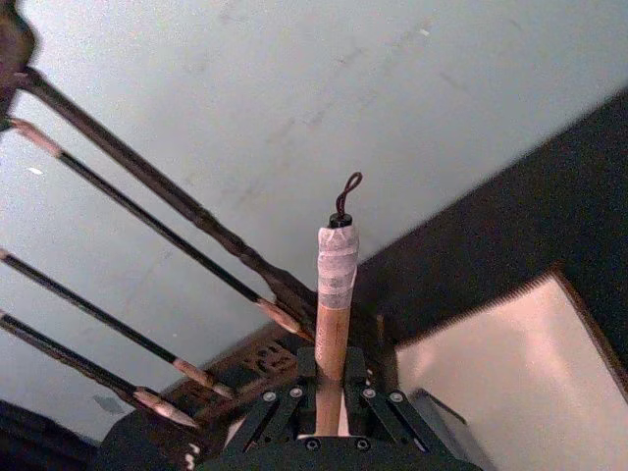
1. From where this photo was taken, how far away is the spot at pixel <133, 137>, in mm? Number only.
417
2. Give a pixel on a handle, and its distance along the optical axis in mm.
<335, 284>, 133 millimeters
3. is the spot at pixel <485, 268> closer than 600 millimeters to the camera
Yes.
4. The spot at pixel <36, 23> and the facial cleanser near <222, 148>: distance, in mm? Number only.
Not found.
